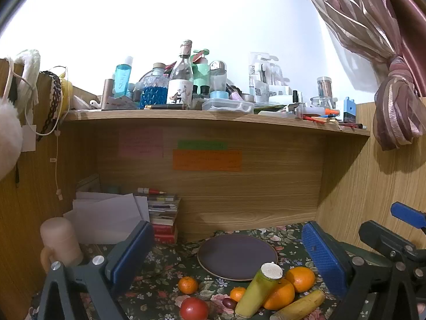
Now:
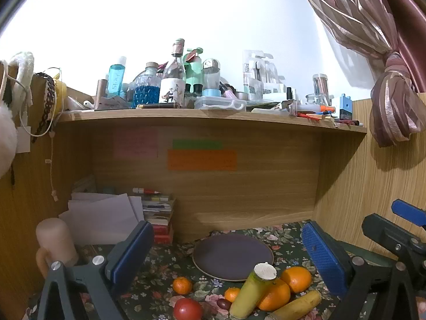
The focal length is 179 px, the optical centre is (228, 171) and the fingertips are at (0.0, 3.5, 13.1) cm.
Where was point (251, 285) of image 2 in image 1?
[257, 284]
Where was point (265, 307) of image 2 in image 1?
[270, 306]
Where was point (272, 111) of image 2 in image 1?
[278, 114]
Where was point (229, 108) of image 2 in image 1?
[237, 111]
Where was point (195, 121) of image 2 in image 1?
[202, 122]
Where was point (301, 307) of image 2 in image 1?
[305, 307]
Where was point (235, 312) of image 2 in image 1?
[241, 311]
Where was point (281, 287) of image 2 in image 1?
[285, 286]
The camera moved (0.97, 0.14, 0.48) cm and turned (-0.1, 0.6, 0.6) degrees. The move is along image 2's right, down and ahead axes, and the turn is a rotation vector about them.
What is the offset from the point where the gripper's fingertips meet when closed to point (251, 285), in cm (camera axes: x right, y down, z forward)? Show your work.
In image 1: (257, 284)
Lens distortion: too large to triangulate
Depth ≈ 21.6 cm
Right of the camera ≈ 3.3 cm
Down from the camera ≈ 16.2 cm
Offset = (right, down, depth) − fingertips = (3.3, 16.2, 21.6) − (0.0, 3.5, 13.1) = (3.3, 12.7, 8.5) cm
Between the fingers? no
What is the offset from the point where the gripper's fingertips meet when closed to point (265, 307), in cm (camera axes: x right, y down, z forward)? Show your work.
In image 1: (270, 306)
Lens distortion: too large to triangulate
Depth ≈ 22.5 cm
Right of the camera ≈ 6.1 cm
Down from the camera ≈ 22.2 cm
Offset = (right, down, depth) − fingertips = (6.1, 22.2, 22.5) − (0.0, 3.5, 13.1) = (6.1, 18.7, 9.4) cm
Between the fingers? no
